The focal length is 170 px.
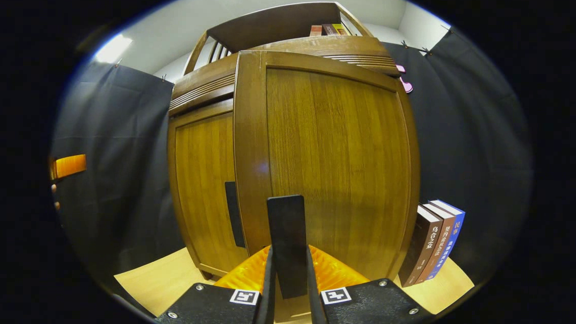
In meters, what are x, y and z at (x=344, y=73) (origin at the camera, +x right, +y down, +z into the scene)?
(0.076, -0.136, 0.181)

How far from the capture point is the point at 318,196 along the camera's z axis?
173mm

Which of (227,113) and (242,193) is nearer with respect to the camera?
(242,193)

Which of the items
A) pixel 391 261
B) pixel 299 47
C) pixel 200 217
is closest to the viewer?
pixel 391 261

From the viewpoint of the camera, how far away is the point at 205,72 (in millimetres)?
334

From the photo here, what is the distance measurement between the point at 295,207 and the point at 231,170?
0.236 m

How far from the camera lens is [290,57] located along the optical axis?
16.6 cm

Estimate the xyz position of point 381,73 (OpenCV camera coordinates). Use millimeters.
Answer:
(175, -193, 227)

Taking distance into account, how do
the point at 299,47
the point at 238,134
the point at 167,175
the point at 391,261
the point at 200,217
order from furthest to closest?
the point at 167,175, the point at 200,217, the point at 299,47, the point at 391,261, the point at 238,134

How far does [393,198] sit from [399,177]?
3.9 centimetres

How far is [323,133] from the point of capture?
17.8 centimetres

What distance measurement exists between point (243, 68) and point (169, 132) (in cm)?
35.9

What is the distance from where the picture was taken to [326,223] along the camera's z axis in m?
0.176

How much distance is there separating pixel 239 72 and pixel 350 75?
145 millimetres

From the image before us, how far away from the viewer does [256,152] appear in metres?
0.166

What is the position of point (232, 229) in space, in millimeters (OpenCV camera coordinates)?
(-116, 160, 302)

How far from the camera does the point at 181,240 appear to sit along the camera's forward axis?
2.697 feet

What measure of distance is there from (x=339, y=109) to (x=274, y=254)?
7.49 inches

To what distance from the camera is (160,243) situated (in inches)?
26.78

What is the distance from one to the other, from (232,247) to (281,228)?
0.303 m

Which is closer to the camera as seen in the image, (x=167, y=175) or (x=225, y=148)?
(x=225, y=148)

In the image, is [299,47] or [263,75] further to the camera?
[299,47]

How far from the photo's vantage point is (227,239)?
34.0 centimetres
